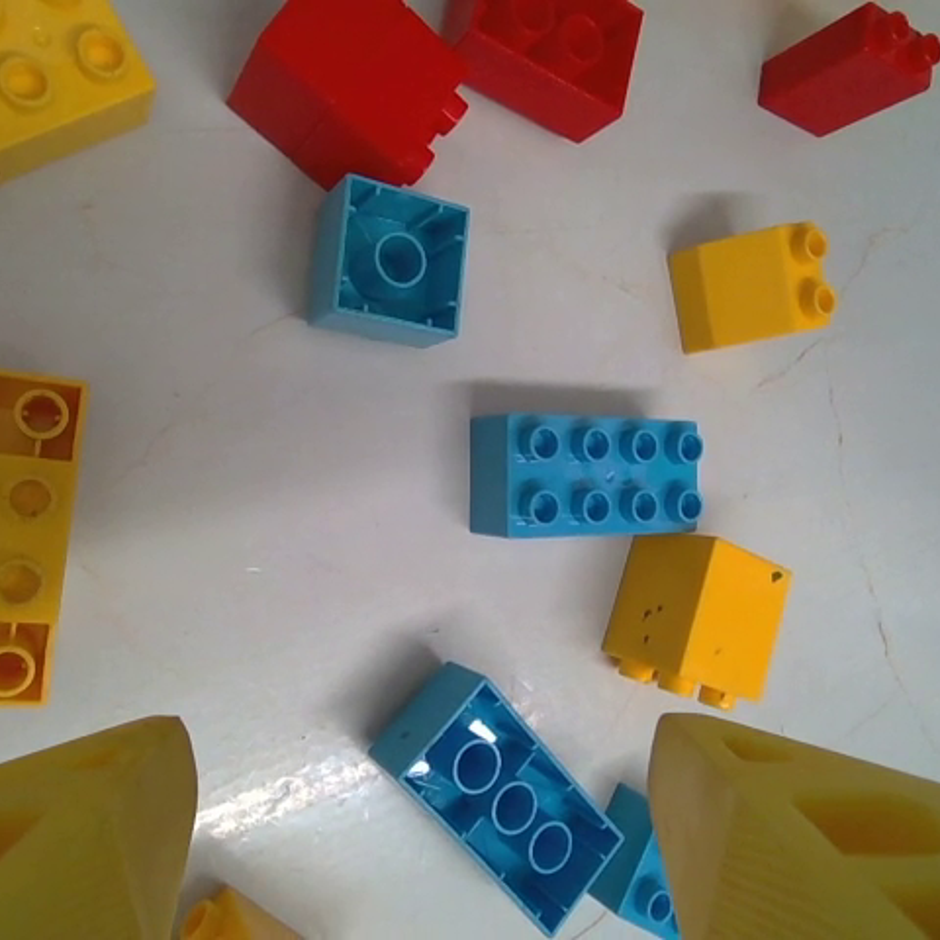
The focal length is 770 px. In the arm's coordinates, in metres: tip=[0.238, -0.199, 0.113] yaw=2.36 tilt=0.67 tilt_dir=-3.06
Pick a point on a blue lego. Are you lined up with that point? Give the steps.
Blue lego: pixel (457, 749)
Going straight down, the gripper lands at: (233, 637)
Offset right in the image ≈ 0.048 m
Offset up in the image ≈ -0.027 m
Image right, in the arm's axes = (cos(yaw), sin(yaw)) = (cos(2.36), sin(2.36)) = (-0.710, 0.704)
Image up, in the arm's axes = (-sin(yaw), cos(yaw)) = (-0.704, -0.710)
Move = offset right × image right + offset up × image up = 0.048 × (-0.710, 0.704) + (-0.027) × (-0.704, -0.710) = (-0.015, 0.053) m
Target = tip + move = (0.238, -0.199) + (-0.015, 0.053) = (0.223, -0.146) m
Distance to move = √((-0.015)² + 0.053²) = 0.055 m
Lined up (within 0.02 m)? 0.055 ≥ 0.02, so no
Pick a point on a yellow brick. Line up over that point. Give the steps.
Yellow brick: pixel (745, 288)
Going straight down, the gripper lands at: (233, 637)
Offset right in the image ≈ 0.145 m
Offset up in the image ≈ 0.092 m
Image right, in the arm's axes = (cos(yaw), sin(yaw)) = (cos(2.36), sin(2.36)) = (-0.710, 0.704)
Image up, in the arm's axes = (-sin(yaw), cos(yaw)) = (-0.704, -0.710)
Move = offset right × image right + offset up × image up = 0.145 × (-0.710, 0.704) + 0.092 × (-0.704, -0.710) = (-0.168, 0.037) m
Target = tip + move = (0.238, -0.199) + (-0.168, 0.037) = (0.070, -0.162) m
Distance to move = √((-0.168)² + 0.037²) = 0.172 m
Lined up to begin with (within 0.02 m)? 0.172 ≥ 0.02, so no
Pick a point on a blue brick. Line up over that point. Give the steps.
Blue brick: pixel (549, 474)
Going straight down, the gripper lands at: (233, 637)
Offset right in the image ≈ 0.077 m
Offset up in the image ≈ 0.038 m
Image right, in the arm's axes = (cos(yaw), sin(yaw)) = (cos(2.36), sin(2.36)) = (-0.710, 0.704)
Image up, in the arm's axes = (-sin(yaw), cos(yaw)) = (-0.704, -0.710)
Move = offset right × image right + offset up × image up = 0.077 × (-0.710, 0.704) + 0.038 × (-0.704, -0.710) = (-0.081, 0.027) m
Target = tip + move = (0.238, -0.199) + (-0.081, 0.027) = (0.157, -0.172) m
Distance to move = √((-0.081)² + 0.027²) = 0.085 m
Lined up to begin with (within 0.02 m)? 0.085 ≥ 0.02, so no
